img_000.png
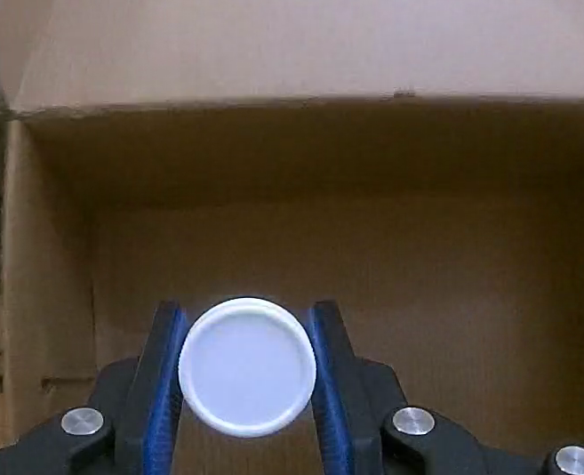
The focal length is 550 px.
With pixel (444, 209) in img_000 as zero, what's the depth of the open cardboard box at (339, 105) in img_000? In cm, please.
Roughly -10.6 cm.
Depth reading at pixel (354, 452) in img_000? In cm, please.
Roughly 7.6 cm.
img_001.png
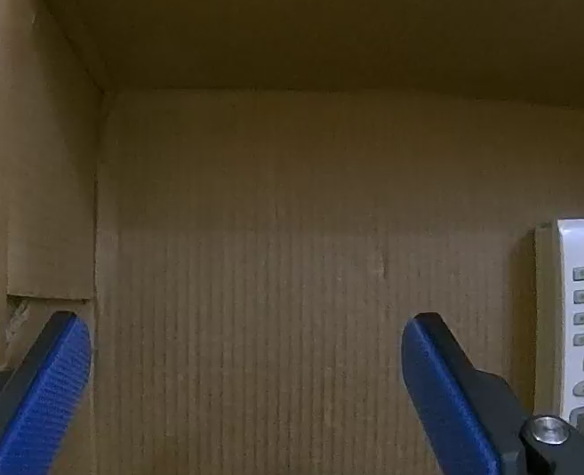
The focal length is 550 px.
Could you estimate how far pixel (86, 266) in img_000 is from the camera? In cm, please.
Roughly 23.2 cm.
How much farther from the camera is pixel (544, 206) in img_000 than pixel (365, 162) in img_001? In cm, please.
8.0 cm.
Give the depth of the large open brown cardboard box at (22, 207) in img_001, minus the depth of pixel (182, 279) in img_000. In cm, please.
-13.0 cm.
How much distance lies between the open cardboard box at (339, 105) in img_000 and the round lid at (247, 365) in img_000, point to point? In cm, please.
Roughly 10.1 cm.
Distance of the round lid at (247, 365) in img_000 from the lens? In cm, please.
Roughly 9.2 cm.
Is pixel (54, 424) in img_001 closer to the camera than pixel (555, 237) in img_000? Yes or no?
Yes.
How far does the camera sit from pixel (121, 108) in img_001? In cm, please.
Roughly 19.3 cm.
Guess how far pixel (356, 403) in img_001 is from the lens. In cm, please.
Roughly 19.3 cm.
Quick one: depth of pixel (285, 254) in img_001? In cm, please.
Roughly 19.6 cm.
